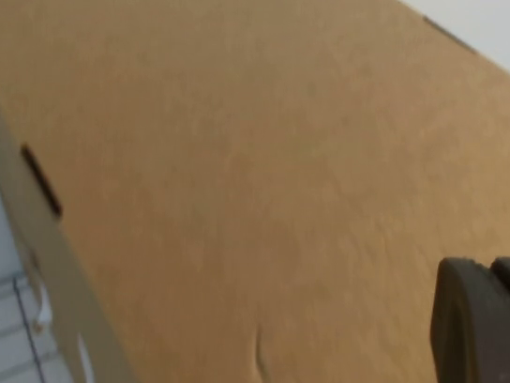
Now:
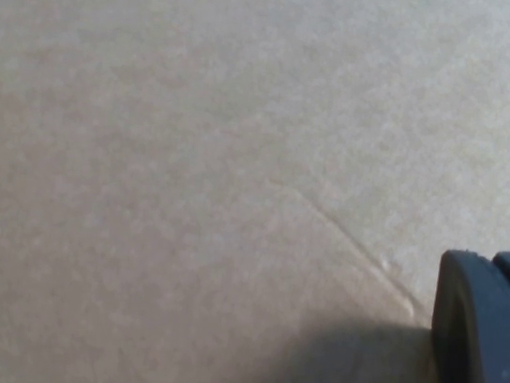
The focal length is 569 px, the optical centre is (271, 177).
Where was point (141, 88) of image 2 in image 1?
[257, 142]
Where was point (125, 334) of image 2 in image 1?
[247, 266]
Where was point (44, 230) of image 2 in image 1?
[205, 213]
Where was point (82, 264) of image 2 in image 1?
[225, 231]
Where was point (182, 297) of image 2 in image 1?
[278, 250]
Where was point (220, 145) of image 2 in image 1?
[302, 173]
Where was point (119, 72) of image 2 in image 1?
[245, 133]
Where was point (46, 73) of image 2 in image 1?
[204, 134]
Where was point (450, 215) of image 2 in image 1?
[446, 217]
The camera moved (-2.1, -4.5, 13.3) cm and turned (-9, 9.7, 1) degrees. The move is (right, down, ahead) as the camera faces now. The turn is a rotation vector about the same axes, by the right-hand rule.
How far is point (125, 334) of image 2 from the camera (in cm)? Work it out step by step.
In image 1: (247, 266)
Lens distortion: small
Without the rotation = (247, 266) rotated by (9, -9.7, -1) degrees = (150, 178)
Disparity in y = 178 - 334 = -156 px
Pixels from centre = 178 - 177 = 1 px
Depth = (focal length × move down - pixels from centre × move ahead) / disparity = (569 × (-4.5) - 1 × 13.3) / (-156) = (-2560.5 - 13.3) / (-156) = -2573.8 / (-156) = 16.5 cm
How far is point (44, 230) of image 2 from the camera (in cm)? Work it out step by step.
In image 1: (205, 213)
Lens distortion: small
Without the rotation = (205, 213) rotated by (9, -9.7, -1) degrees = (104, 125)
Disparity in y = 125 - 230 = -105 px
Pixels from centre = 125 - 177 = -52 px
Depth = (focal length × move down - pixels from centre × move ahead) / disparity = (569 × (-4.5) - (-52) × 13.3) / (-105) = (-2560.5 - (-691.6)) / (-105) = -1868.9 / (-105) = 17.8 cm
